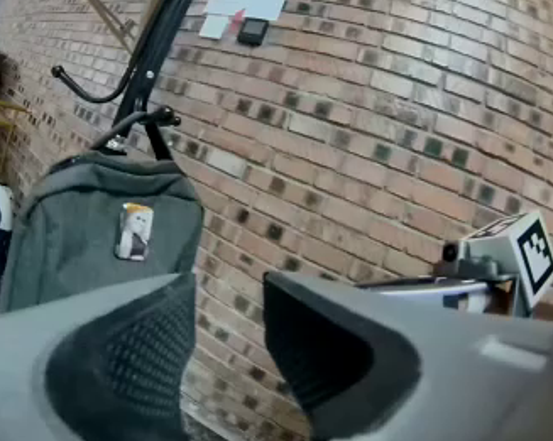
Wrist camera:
Of the spot at pixel <416, 252> and the spot at pixel <56, 73>, which sits deeper in the scene?
The spot at pixel <416, 252>.
What's the spatial distance between the spot at pixel <276, 220> and the spot at pixel <19, 92>? [m]
1.899 metres.
whether the spot at pixel <21, 38> is farther from the viewer than the spot at pixel <276, 220>
Answer yes or no.
Yes.
What depth does the camera see the spot at pixel <58, 65> at? [m]
0.911 metres.
Tell me the distance between the camera and the spot at pixel <393, 149>. [m]
0.622 metres.
How far into the scene is the spot at pixel <19, 92>, counting from the camera? [m]
1.034 metres.
How far apart are the spot at pixel <416, 252> and the spot at pixel <58, 65> in real space, point to point? [m]
1.811 metres.
